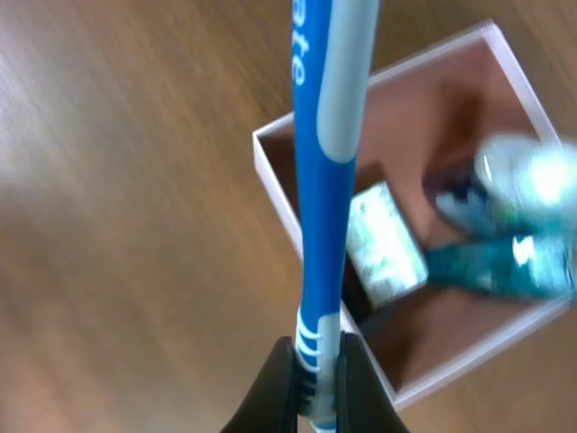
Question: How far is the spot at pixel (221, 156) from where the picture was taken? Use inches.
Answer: 13.3 in

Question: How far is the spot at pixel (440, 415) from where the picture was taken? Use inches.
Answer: 12.8 in

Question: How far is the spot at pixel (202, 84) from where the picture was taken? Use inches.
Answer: 13.6 in

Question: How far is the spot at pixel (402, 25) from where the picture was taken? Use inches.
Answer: 14.4 in

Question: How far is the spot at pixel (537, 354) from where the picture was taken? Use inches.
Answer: 13.3 in

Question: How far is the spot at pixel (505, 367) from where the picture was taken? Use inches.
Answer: 13.1 in

